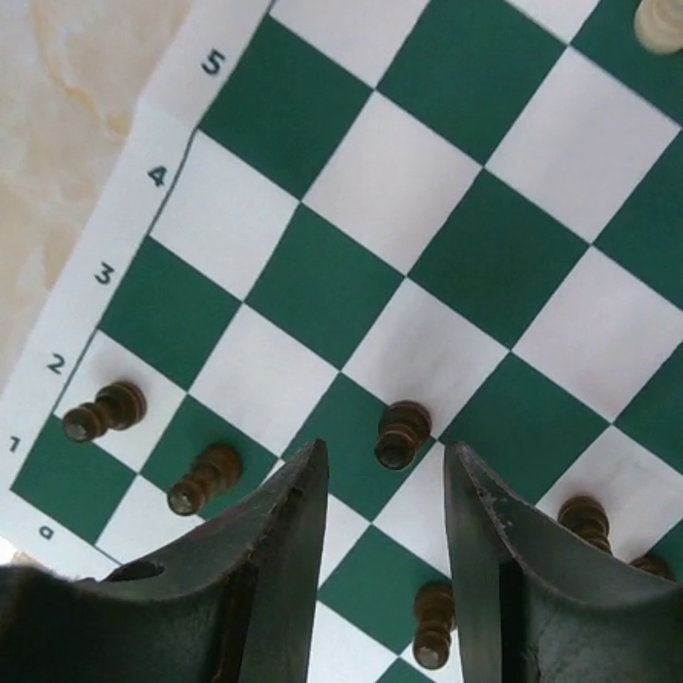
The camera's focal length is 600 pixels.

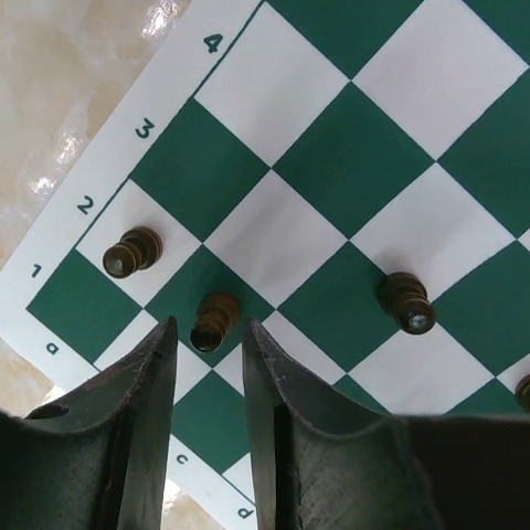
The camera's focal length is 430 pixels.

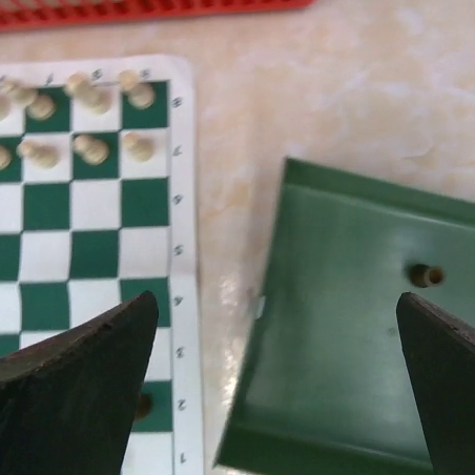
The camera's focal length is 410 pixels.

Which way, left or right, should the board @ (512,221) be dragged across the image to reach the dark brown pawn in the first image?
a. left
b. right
a. left
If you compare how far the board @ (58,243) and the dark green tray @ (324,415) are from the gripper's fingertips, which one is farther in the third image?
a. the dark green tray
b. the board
b. the board
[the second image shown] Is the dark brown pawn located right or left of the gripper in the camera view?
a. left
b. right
a. left
